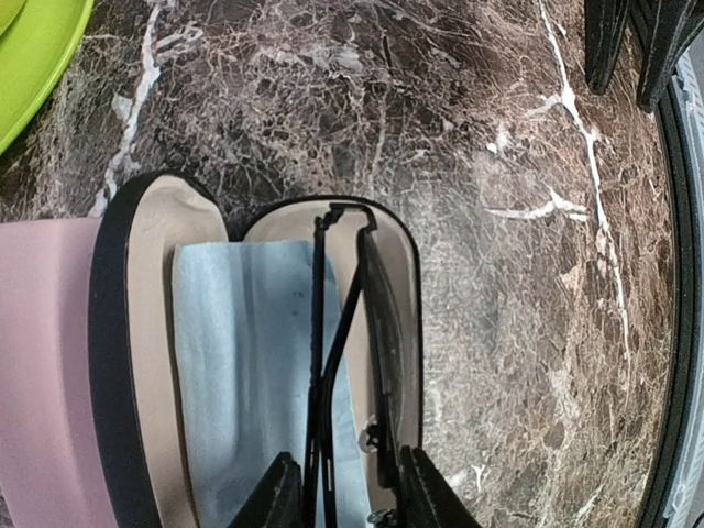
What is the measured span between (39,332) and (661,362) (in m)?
0.337

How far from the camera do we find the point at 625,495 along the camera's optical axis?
0.185m

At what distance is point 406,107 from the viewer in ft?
0.495

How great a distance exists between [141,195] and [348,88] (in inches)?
4.30

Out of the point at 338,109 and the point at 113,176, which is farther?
the point at 338,109

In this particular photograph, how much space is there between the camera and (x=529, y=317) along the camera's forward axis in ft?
0.532

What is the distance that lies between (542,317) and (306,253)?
12.5 cm

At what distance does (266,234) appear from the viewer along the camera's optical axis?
0.115 meters

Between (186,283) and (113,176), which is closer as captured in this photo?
(186,283)

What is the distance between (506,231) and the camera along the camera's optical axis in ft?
0.526

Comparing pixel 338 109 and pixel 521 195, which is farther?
pixel 521 195

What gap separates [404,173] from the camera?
14.9cm

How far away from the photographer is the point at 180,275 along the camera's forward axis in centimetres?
9.2

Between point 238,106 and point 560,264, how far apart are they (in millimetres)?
166

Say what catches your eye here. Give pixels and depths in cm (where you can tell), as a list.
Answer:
- black glasses (330,363)
- open black case (110,352): 5.6 cm

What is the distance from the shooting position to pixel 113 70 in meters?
0.121

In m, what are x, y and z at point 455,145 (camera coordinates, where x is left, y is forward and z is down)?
(-0.050, 0.156, -0.053)

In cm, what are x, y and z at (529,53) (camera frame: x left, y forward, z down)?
(-10.6, 17.2, -12.0)
